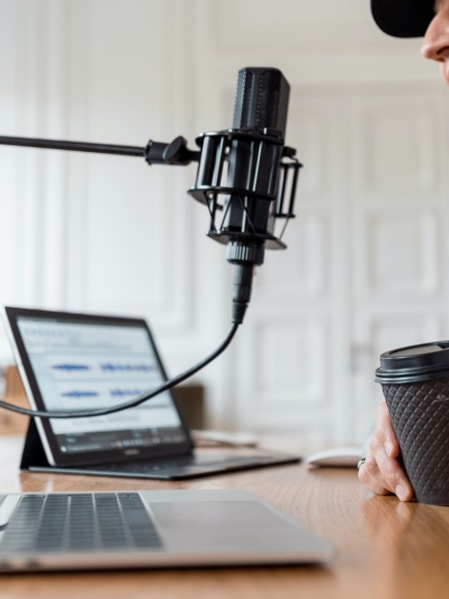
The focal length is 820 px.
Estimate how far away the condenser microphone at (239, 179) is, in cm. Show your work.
Edges: (269, 67), (235, 324)
Physical size parallel to the image plane ~ 24.0 cm
Size in the image = sqrt((269 - 235)**2 + (324 - 67)**2) = 259 px
Distance = focal length * physical size / size in the image = 820 * 24.0 / 259 = 76.0 cm
